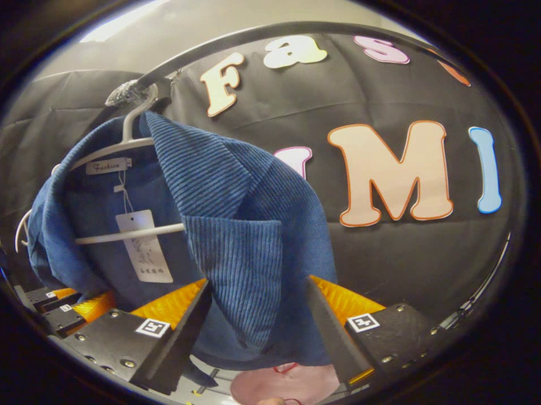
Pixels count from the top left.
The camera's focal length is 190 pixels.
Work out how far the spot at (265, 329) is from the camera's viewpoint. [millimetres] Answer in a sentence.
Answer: The distance between the lens and the spot at (265, 329) is 133 mm.
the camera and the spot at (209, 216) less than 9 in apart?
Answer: Yes
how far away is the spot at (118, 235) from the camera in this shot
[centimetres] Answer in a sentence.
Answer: The spot at (118, 235) lies at roughly 13.4 cm from the camera.
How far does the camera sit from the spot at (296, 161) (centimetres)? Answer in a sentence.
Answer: The spot at (296, 161) has a depth from the camera of 50.2 cm.
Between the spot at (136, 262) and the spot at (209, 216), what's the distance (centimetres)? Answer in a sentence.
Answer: From the spot at (136, 262) to the spot at (209, 216) it is 12.8 cm.
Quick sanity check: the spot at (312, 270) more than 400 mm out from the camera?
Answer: No
